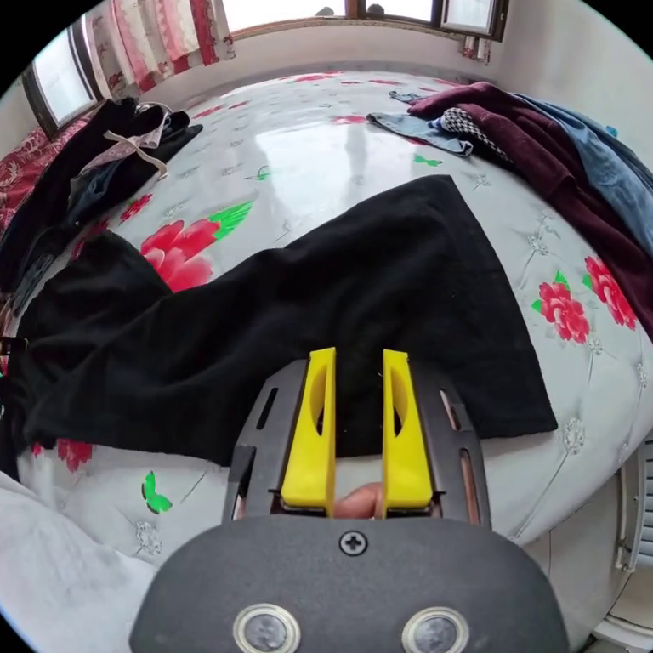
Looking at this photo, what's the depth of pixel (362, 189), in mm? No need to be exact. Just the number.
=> 305
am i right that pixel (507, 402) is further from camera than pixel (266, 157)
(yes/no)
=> no
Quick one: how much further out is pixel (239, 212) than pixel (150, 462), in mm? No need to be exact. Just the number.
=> 138
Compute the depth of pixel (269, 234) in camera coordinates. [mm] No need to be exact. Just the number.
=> 276
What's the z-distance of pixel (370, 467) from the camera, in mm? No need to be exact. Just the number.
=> 158
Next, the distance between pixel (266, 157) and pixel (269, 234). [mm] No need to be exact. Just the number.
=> 244
